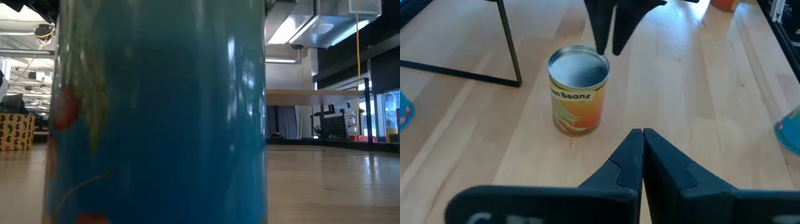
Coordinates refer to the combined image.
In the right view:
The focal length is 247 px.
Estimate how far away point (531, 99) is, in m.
0.354
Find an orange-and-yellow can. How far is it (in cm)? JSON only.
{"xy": [578, 98], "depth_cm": 26.8}
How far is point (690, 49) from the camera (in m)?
0.480
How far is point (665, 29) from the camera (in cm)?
51.0
